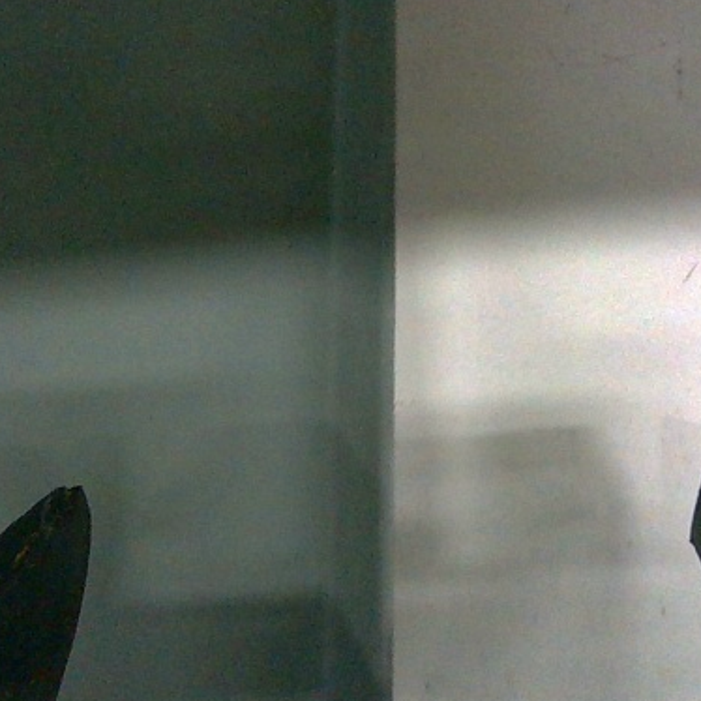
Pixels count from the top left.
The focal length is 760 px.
| left or right the tray located at 23,154 | left |
